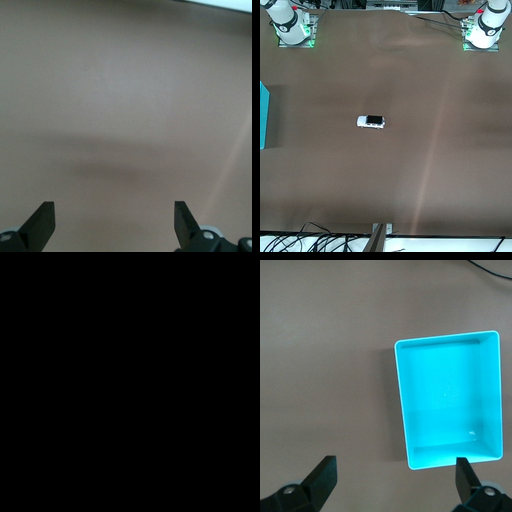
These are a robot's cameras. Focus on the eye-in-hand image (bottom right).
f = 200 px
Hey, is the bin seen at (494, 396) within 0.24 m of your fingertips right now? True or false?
False.

